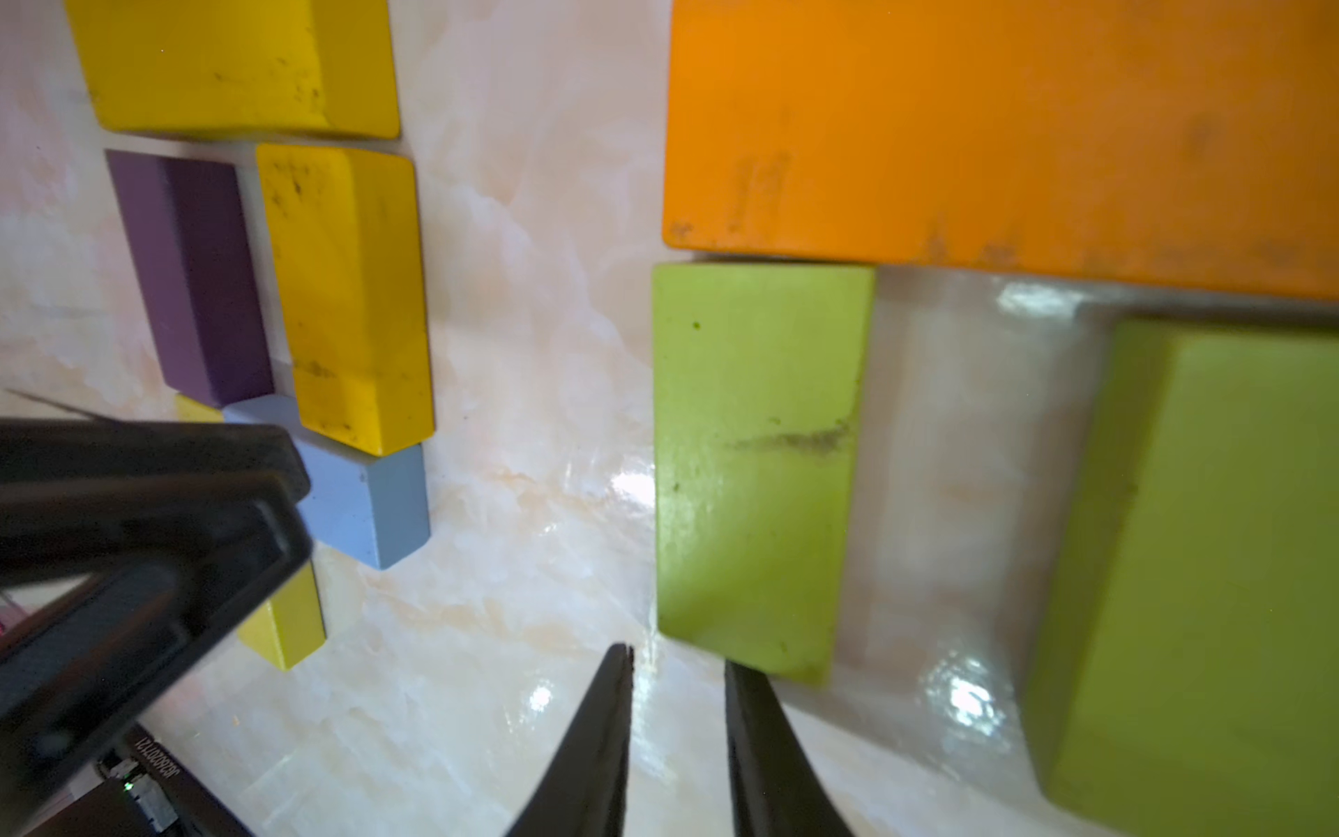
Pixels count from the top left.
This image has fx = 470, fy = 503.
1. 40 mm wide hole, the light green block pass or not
Yes
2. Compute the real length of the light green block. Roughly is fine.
59 mm
